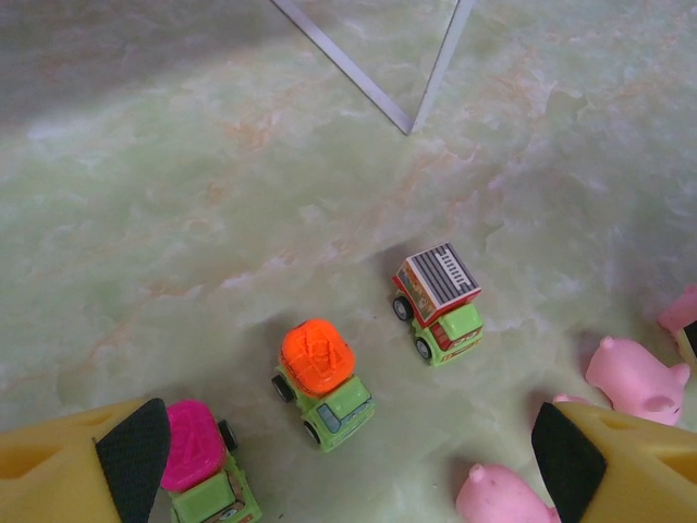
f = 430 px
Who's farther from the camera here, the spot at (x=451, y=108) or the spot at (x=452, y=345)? The spot at (x=451, y=108) is deeper.
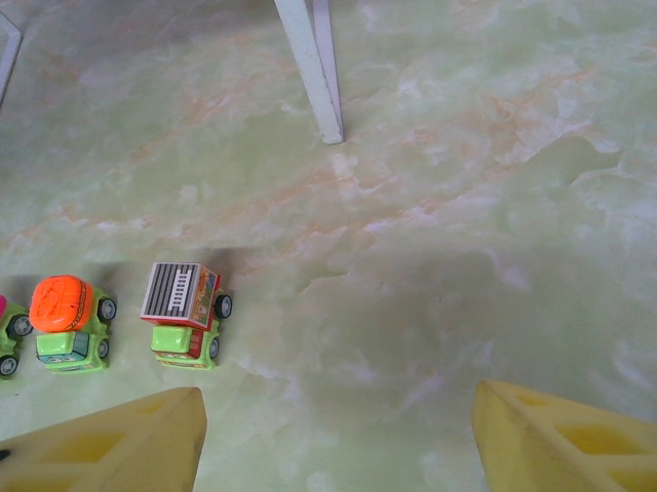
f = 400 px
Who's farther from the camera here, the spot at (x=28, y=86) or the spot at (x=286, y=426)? The spot at (x=28, y=86) is deeper.
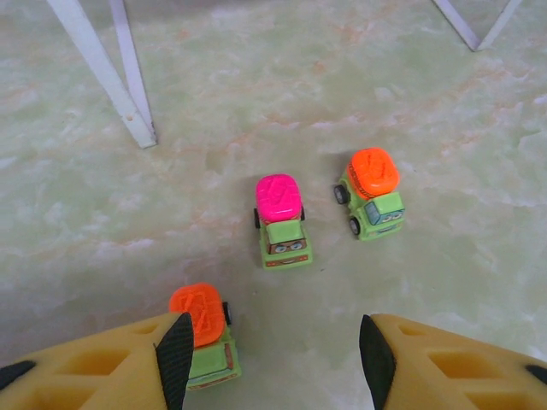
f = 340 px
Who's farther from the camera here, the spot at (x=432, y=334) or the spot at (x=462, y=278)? The spot at (x=462, y=278) is deeper.
